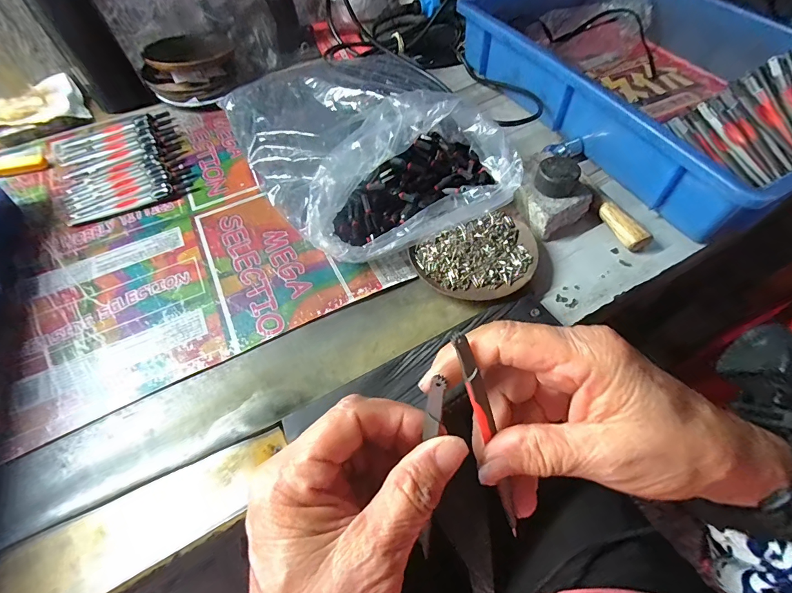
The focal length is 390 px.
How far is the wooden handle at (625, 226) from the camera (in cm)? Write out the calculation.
Opposite edges: (600, 205), (645, 247)
Real size ≈ 6.0 cm
Size in pixels = sqrt((645 - 600)^2 + (247 - 205)^2) = 62 px
Distance from the camera = focal length * real size / size in pixels = 390 * 6.0 / 62 = 37.7 cm
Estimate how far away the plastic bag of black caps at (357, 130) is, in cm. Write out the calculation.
Opposite edges: (269, 201), (480, 111)
Real size ≈ 24.7 cm
Size in pixels = sqrt((480 - 269)^2 + (201 - 111)^2) = 229 px
Distance from the camera = focal length * real size / size in pixels = 390 * 24.7 / 229 = 42.1 cm
